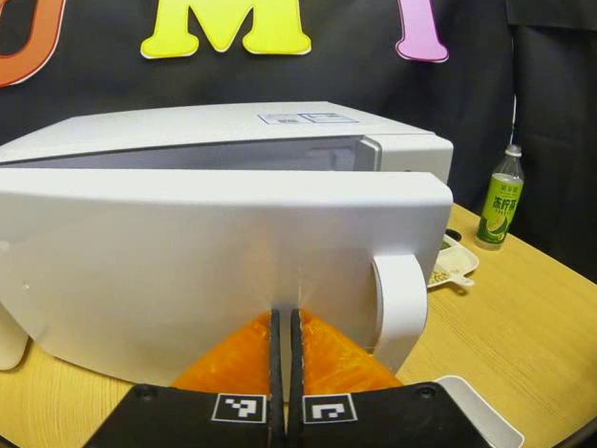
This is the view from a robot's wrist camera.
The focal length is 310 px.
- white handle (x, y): <400, 304>
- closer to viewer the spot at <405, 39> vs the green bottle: The green bottle.
